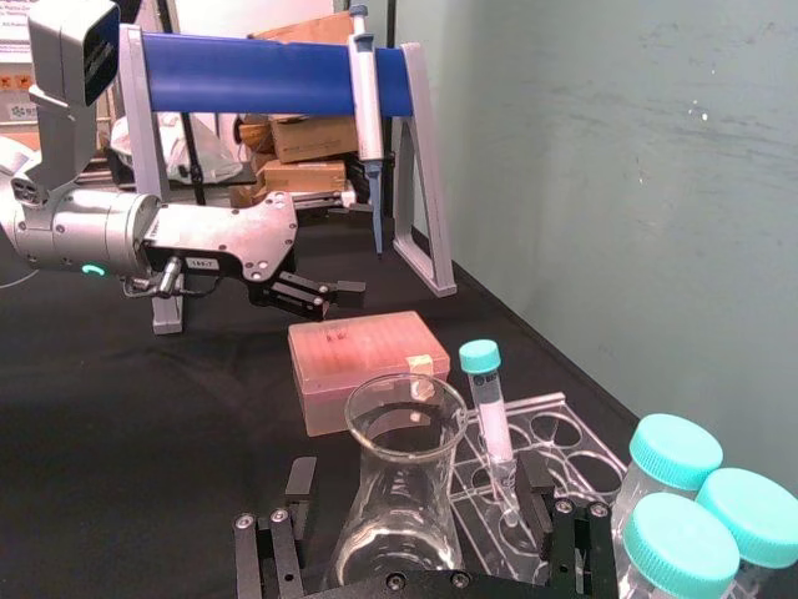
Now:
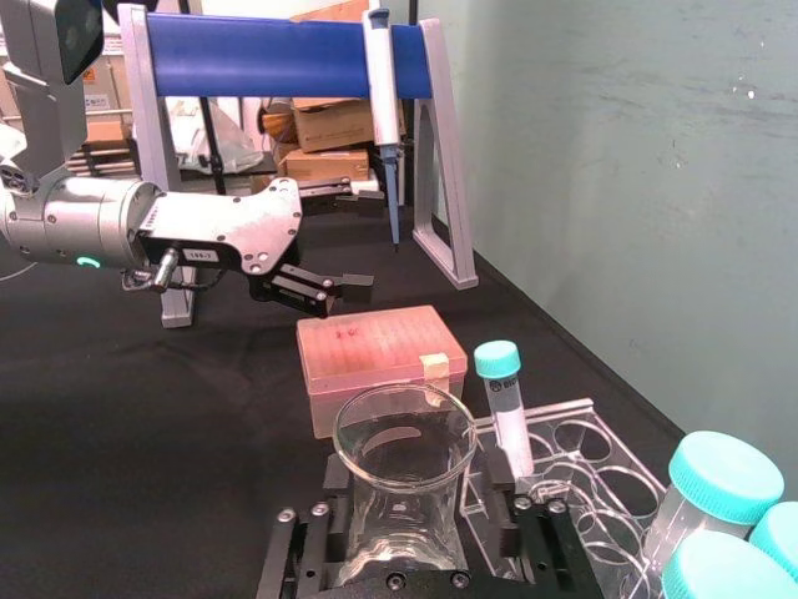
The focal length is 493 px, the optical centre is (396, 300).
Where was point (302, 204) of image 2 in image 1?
[297, 215]
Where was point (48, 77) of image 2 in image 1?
[70, 100]
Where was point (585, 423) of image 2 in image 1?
[558, 415]
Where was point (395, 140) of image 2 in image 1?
[380, 155]
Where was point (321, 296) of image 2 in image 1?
[317, 301]
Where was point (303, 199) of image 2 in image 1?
[298, 211]
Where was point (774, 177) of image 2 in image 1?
[727, 193]
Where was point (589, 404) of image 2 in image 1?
[561, 398]
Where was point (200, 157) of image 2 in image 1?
[179, 167]
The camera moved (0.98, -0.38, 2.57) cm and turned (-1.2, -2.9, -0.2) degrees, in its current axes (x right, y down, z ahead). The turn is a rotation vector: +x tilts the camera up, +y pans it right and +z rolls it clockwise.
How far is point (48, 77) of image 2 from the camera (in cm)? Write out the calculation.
In image 1: (70, 100)
Lens distortion: small
With the camera's turn undone = (70, 100) rotated by (1.2, 2.9, 0.2) degrees = (103, 93)
Shift in x = 103 - 48 = 55 px
Pixels from centre = 103 - 396 = -293 px
Depth = (focal length × move right - pixels from centre × move ahead) / shift = (493 × 0.98 - (-293) × 2.57) / 55 = (483.14 - (-753.01)) / 55 = 1236.15 / 55 = 22.5 cm
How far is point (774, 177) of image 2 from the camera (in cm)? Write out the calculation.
In image 1: (727, 193)
Lens distortion: small
With the camera's turn undone = (727, 193) rotated by (1.2, 2.9, 0.2) degrees = (767, 179)
Shift in x = 767 - 774 = -7 px, too small to triangulate
Estimated depth ≈ 62.6 cm
